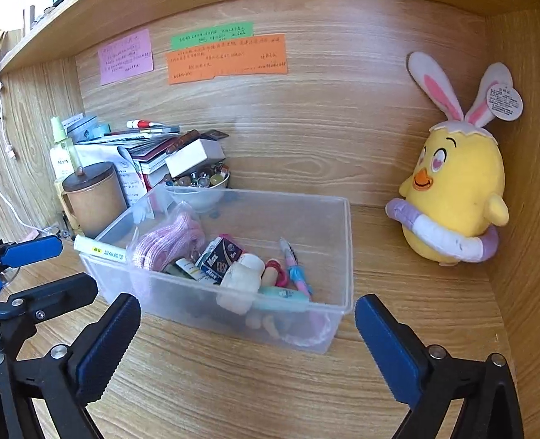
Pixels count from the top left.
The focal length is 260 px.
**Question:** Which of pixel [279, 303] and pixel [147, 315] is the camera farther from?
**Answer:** pixel [147, 315]

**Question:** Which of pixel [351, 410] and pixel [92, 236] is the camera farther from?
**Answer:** pixel [92, 236]

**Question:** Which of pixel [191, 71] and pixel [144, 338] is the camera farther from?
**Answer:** pixel [191, 71]

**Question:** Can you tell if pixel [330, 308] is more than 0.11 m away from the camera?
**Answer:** yep

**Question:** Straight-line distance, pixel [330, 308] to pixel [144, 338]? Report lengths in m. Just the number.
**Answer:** 0.186

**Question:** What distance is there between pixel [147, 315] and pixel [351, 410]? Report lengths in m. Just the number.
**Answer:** 0.225

